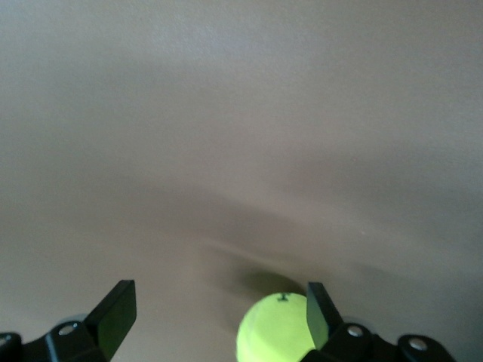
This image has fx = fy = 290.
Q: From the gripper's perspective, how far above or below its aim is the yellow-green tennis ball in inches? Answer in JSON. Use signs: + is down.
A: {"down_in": 0.9}
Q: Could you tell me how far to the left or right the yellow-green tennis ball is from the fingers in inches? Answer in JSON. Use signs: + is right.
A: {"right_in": 1.1}
